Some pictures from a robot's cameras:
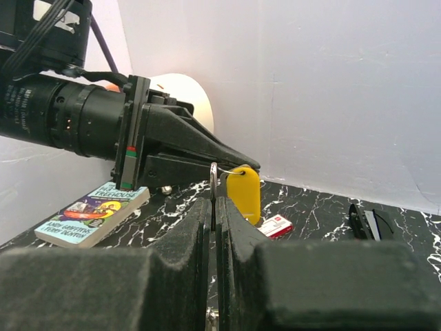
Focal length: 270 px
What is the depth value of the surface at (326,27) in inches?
~19.7 in
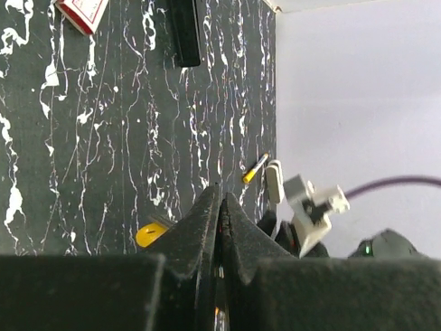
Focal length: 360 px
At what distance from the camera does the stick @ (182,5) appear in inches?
~17.6 in
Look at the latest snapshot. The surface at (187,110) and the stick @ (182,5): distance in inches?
~5.5 in
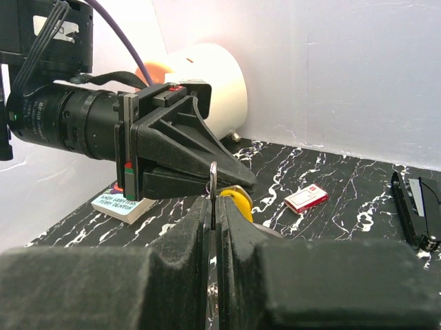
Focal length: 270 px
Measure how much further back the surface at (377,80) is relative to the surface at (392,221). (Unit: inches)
~2.9 in
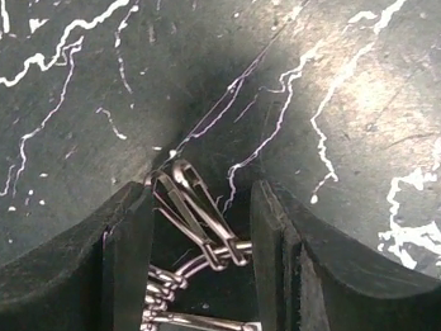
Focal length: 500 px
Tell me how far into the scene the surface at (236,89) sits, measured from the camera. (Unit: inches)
~6.2 in
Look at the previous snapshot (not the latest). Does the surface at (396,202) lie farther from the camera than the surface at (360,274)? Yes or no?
Yes
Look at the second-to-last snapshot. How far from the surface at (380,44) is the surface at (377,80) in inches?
~2.5 in
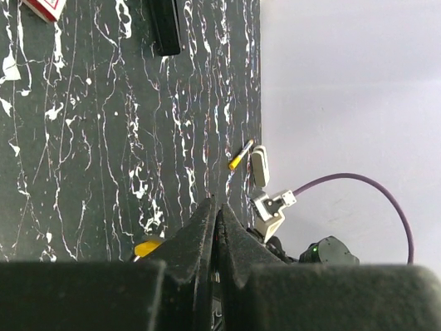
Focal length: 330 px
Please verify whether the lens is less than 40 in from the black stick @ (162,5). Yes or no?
Yes
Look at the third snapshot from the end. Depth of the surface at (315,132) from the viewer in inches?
~24.8 in
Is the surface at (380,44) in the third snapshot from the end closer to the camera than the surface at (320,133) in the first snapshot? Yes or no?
Yes
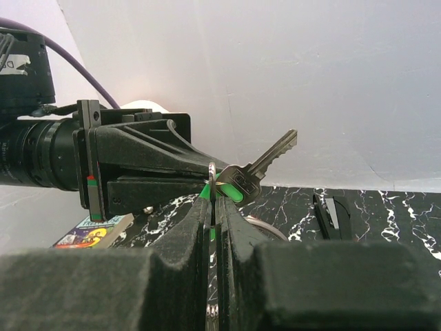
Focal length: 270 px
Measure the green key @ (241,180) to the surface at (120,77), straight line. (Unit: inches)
~28.1 in
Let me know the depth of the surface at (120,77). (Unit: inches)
~29.4 in
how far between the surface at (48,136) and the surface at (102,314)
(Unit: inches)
~8.2 in
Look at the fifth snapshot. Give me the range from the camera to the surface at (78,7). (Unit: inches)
~12.1 in
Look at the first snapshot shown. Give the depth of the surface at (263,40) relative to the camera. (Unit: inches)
~22.3 in
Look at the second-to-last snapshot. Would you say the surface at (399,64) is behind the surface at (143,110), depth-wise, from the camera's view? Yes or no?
Yes
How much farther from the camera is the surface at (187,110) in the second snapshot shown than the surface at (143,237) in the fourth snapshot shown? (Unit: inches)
14.8 in
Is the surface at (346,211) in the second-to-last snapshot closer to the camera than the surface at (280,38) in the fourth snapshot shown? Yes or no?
No
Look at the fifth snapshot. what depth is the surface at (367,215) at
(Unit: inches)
~32.9 in
